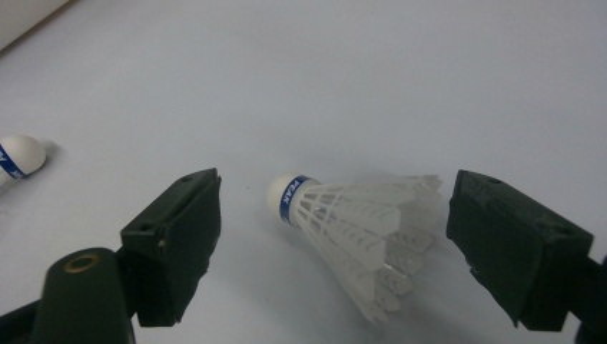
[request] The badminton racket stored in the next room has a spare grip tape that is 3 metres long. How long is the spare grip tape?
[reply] The spare grip tape is 3 metres long.
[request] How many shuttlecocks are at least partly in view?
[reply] There are two shuttlecocks at least partly in view.
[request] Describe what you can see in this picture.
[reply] A shuttlecock lies on its side on a plain, pale surface, between the dark jaws of a gripper. Part of another shuttlecock shows at the left edge.
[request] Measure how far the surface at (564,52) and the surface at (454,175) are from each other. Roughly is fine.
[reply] roughly 13 centimeters
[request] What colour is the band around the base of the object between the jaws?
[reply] Blue
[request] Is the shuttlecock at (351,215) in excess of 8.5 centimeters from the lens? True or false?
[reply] true
